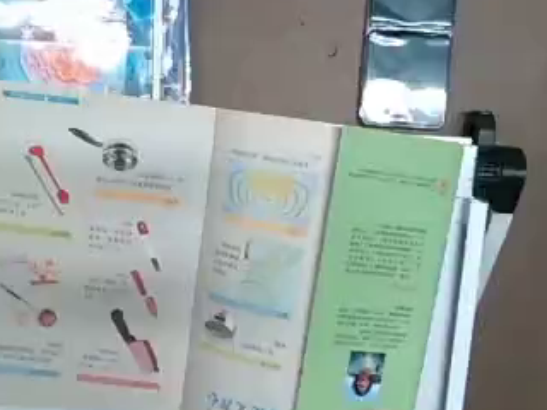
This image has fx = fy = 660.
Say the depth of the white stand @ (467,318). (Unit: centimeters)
Around 49.1 cm.
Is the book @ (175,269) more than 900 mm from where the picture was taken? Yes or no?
No.
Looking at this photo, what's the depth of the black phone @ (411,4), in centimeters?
Around 57.5 cm.
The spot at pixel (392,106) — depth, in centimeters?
Around 58.6 cm.
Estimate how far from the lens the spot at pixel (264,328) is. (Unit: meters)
Around 0.449 m.
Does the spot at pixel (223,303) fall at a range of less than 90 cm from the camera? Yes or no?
Yes.
